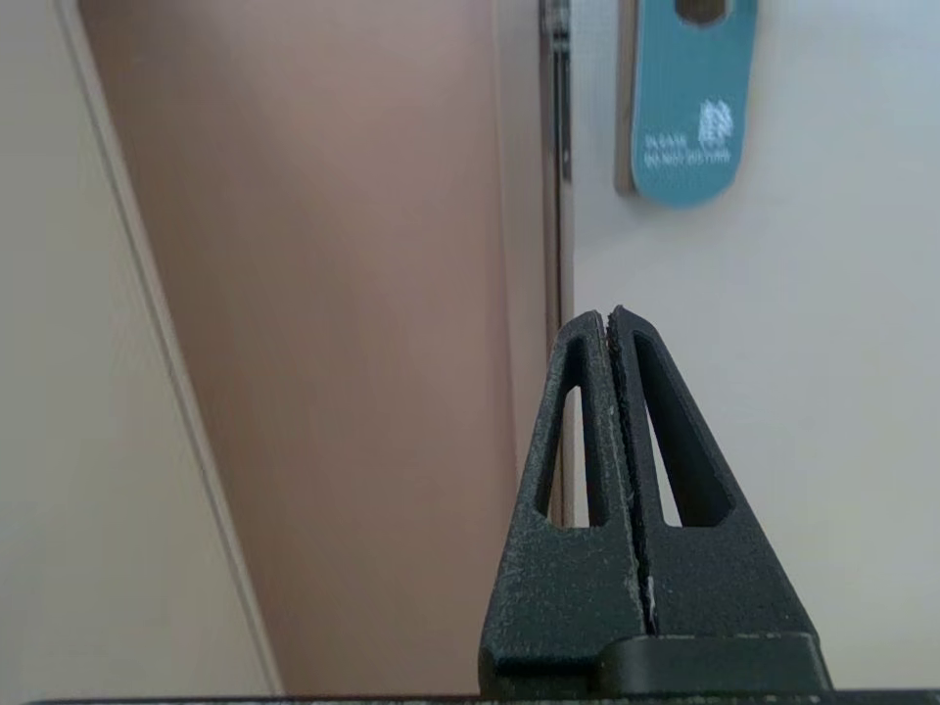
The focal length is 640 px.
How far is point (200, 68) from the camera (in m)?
0.448
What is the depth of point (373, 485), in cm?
61.5
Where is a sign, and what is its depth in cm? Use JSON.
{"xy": [688, 108], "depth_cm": 42.1}
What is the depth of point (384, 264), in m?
0.534
